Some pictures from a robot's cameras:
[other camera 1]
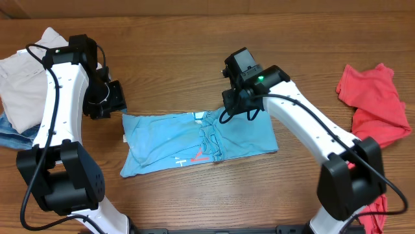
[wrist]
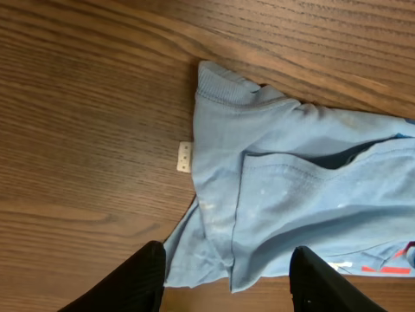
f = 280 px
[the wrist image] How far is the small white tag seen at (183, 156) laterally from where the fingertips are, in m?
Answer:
Left by 0.035m.
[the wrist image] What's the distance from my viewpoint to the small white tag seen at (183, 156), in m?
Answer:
0.215m.
